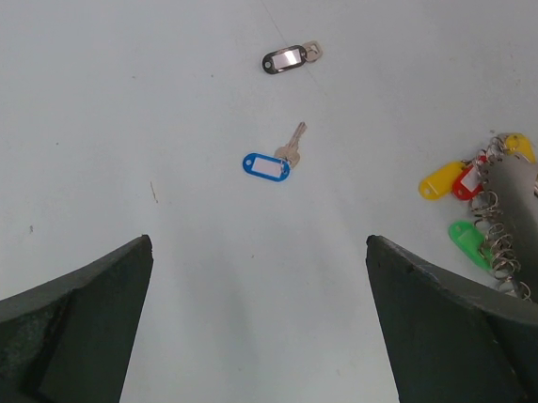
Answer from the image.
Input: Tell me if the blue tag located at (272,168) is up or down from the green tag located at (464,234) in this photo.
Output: Up.
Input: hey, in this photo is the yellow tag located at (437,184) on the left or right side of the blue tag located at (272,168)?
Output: Right.
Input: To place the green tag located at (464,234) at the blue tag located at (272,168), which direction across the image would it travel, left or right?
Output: Left.
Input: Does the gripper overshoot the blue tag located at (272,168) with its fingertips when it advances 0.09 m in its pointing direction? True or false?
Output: False.
